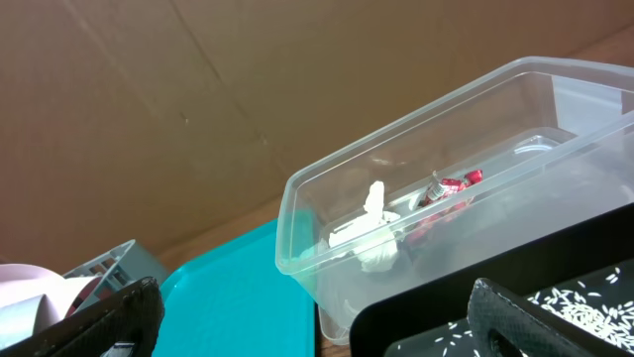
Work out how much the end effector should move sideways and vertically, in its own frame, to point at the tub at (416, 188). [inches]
Right by 5.2 in, down by 4.7 in
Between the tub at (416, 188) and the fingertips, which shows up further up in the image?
The tub at (416, 188)
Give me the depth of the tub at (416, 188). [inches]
Roughly 16.6 in
